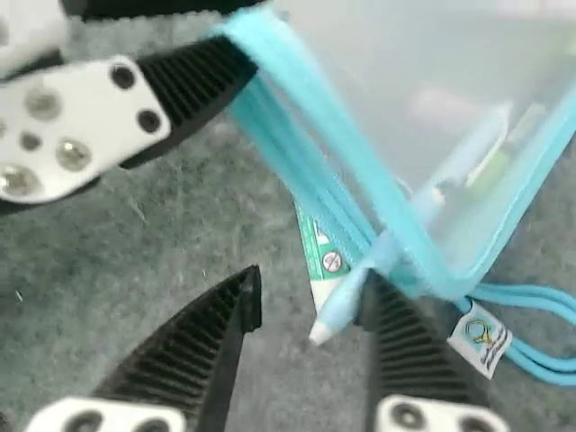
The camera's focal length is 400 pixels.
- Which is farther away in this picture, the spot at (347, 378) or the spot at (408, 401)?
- The spot at (347, 378), by depth.
